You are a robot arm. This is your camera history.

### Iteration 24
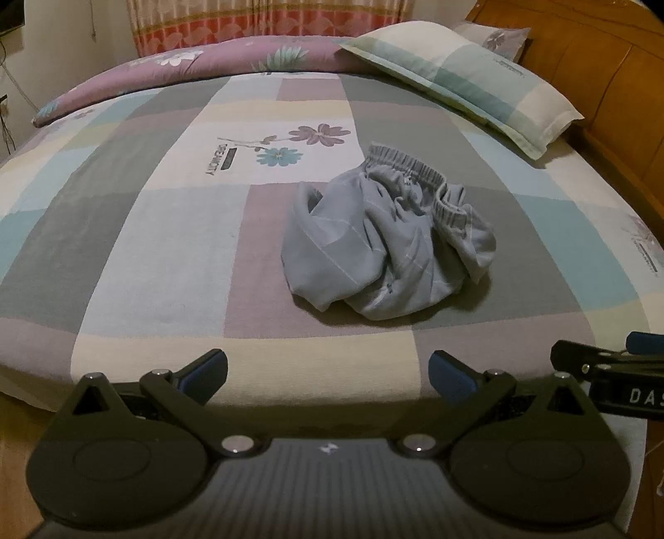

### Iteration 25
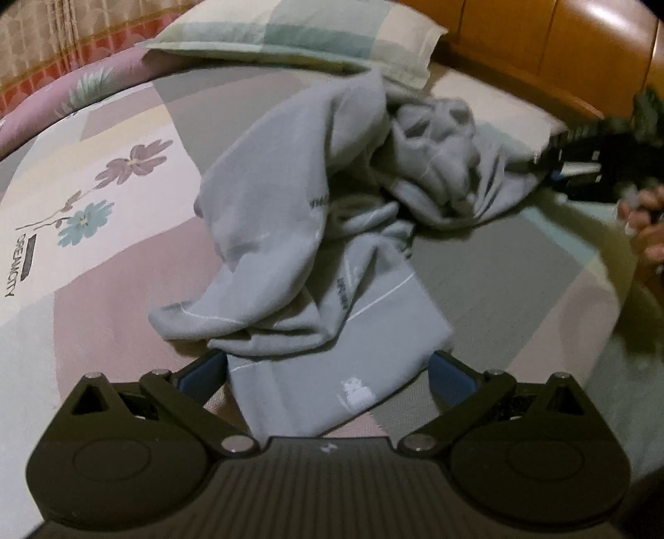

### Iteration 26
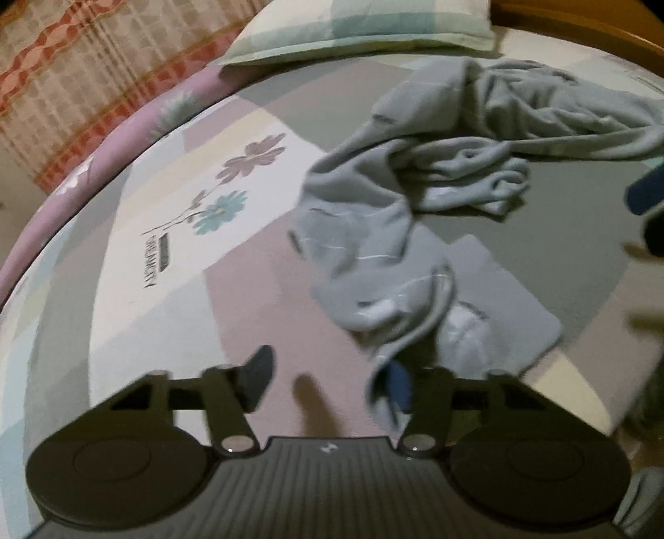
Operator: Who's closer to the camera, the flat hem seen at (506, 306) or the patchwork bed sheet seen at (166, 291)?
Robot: The flat hem
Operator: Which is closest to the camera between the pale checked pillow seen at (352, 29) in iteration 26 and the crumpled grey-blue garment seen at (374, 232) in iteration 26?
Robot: The crumpled grey-blue garment
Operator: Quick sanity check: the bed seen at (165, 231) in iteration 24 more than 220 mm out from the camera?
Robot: Yes
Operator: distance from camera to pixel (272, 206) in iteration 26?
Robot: 300 mm
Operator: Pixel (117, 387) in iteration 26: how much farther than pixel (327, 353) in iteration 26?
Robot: 40 mm
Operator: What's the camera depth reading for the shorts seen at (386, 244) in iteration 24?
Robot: 255 mm
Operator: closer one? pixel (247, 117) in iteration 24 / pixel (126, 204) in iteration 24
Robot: Pixel (126, 204) in iteration 24
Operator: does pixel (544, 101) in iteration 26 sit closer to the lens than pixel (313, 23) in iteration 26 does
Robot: Yes
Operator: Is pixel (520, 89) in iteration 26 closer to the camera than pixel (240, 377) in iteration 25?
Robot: No
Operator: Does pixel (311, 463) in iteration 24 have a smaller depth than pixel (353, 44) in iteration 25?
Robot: Yes
